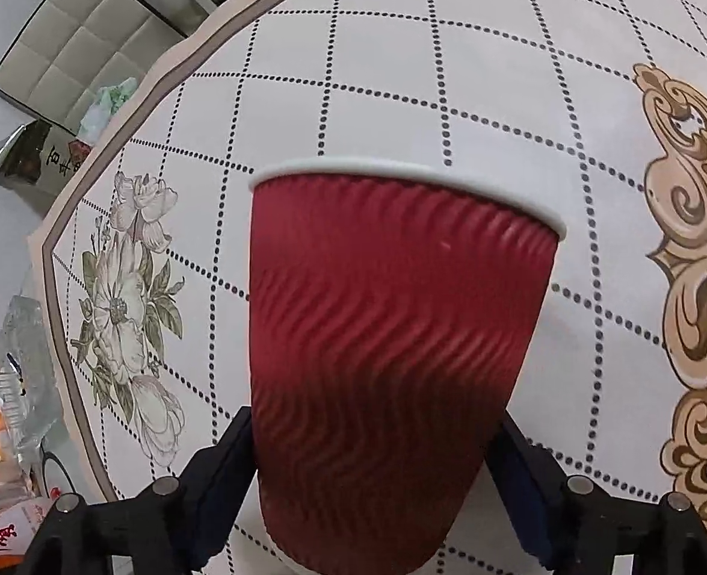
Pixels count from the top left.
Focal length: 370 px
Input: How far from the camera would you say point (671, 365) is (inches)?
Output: around 3.9 inches
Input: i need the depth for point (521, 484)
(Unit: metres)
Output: around 0.076 metres
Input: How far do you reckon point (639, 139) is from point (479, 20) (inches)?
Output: around 3.8 inches
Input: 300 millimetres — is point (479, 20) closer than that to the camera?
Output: yes
